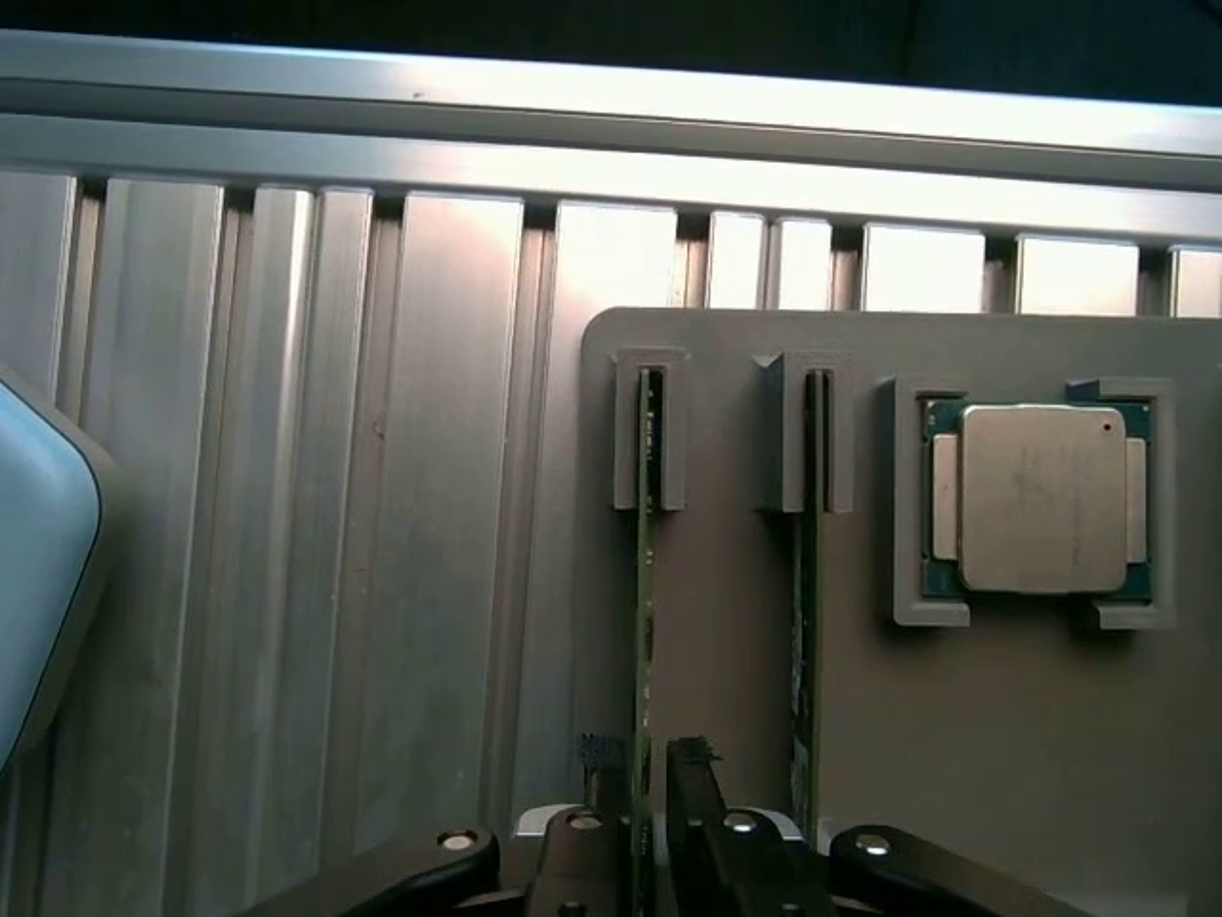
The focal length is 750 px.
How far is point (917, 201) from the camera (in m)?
0.195
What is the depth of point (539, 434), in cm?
19.3
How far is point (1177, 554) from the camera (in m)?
0.183
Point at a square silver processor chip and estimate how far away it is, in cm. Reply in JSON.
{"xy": [1041, 467], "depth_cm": 16.9}
